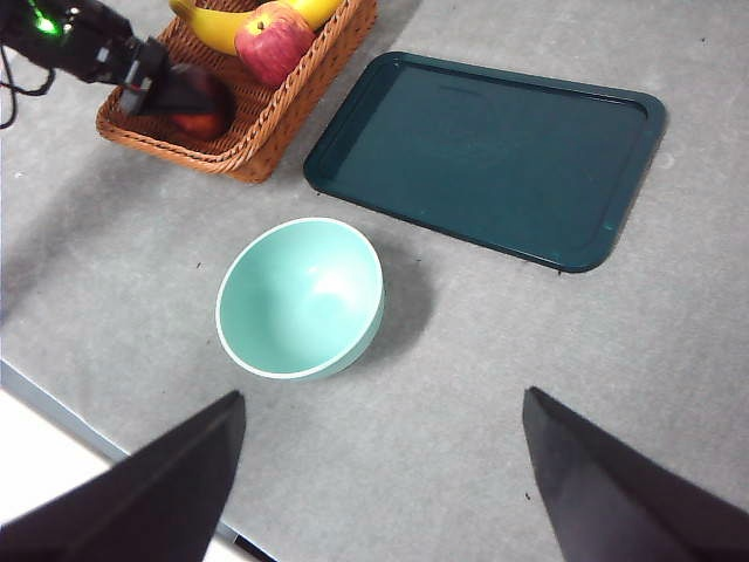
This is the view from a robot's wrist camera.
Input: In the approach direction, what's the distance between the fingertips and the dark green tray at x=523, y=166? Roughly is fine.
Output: 32cm.
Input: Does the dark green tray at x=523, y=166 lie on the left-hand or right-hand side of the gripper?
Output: I'm going with right.
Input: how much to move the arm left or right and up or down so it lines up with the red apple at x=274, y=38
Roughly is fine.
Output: About 10cm left and 10cm up.
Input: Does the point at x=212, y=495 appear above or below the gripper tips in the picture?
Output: The point at x=212, y=495 appears below the gripper tips in the picture.
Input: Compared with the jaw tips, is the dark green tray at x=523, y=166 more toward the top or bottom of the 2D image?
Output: The dark green tray at x=523, y=166 is closer to the top edge than the jaw tips.
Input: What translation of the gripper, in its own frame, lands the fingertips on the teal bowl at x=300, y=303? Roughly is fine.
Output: In the gripper's frame, the offset from the fingertips to the teal bowl at x=300, y=303 is 6cm left, 9cm down and 26cm forward.
